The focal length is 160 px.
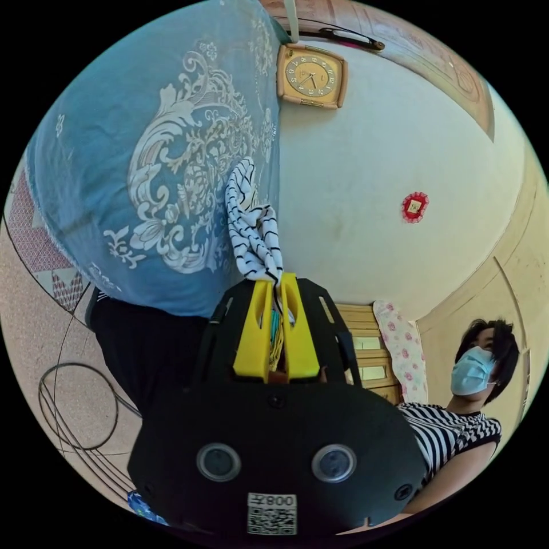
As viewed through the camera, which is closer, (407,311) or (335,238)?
(335,238)

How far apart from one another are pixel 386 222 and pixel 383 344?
1602mm

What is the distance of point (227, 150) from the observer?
9.70 inches

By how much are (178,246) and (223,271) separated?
0.473ft

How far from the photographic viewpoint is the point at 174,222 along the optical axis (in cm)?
15.6

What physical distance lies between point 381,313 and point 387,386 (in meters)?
1.019

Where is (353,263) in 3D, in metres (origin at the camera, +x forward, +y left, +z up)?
(1.563, -0.813, 0.147)

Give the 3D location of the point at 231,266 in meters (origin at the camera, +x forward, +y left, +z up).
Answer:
(0.354, 0.100, 0.026)

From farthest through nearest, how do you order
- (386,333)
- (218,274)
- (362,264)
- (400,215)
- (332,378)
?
(386,333) > (362,264) > (400,215) > (218,274) > (332,378)

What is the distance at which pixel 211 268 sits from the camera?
0.861 feet

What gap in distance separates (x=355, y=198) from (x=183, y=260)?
4.102ft

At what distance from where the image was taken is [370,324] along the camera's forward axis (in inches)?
75.89

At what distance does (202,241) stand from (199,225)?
0.025 meters

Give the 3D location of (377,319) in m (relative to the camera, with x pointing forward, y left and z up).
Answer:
(1.939, -1.424, -0.581)

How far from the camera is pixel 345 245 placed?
1399 millimetres

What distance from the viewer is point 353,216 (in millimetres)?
1153

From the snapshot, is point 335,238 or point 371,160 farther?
point 335,238

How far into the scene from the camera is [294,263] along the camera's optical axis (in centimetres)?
167.7

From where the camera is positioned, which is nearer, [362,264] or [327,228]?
[327,228]

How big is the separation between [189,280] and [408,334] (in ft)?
8.883

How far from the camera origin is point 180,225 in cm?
16.8

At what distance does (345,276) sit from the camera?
1.739 metres

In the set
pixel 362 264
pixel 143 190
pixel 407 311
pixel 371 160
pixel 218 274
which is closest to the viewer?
pixel 143 190
